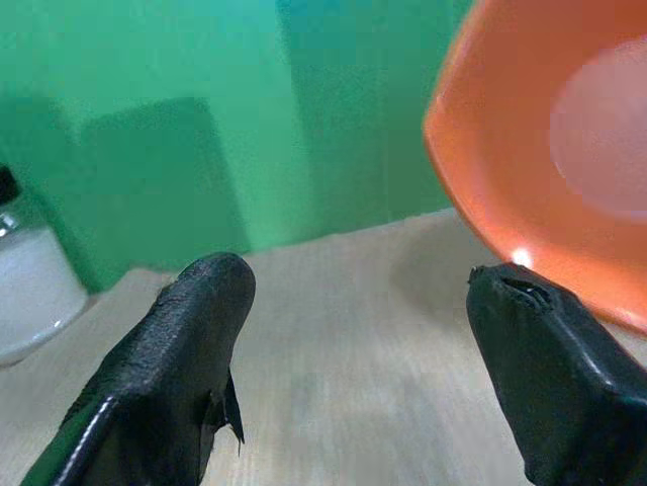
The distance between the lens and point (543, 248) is 0.210 m.
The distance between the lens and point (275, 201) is 0.456 m.
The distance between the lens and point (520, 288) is 0.081 m.
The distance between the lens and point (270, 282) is 0.413 m.
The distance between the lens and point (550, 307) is 0.072 m.
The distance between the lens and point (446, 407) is 0.252 m.
